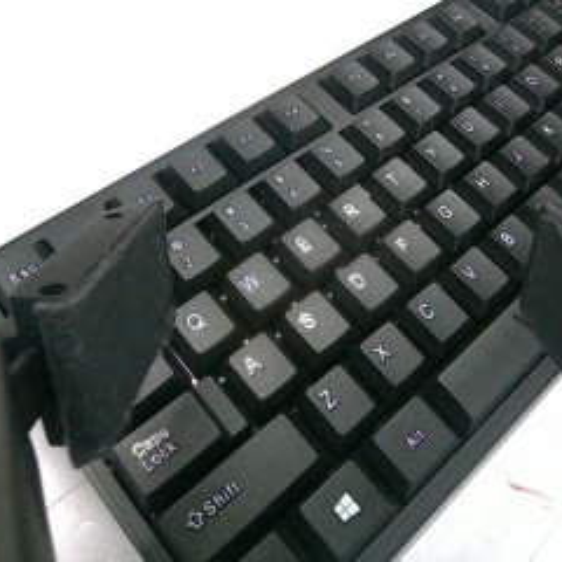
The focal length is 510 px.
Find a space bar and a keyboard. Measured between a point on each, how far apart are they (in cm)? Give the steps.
Space bar: at (502, 357), depth ≈ 13.9 cm
Keyboard: at (352, 368), depth ≈ 13.5 cm
Gap across the image ≈ 4.2 cm
Depth gap = 13.9 − 13.5 = 0.4 cm
Straight-line distance = √(gap across the image² + depth gap²) = √(4.2² + 0.4²) = 4.2 cm
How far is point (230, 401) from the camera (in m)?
0.127
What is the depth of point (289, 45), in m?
0.213
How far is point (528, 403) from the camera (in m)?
0.139
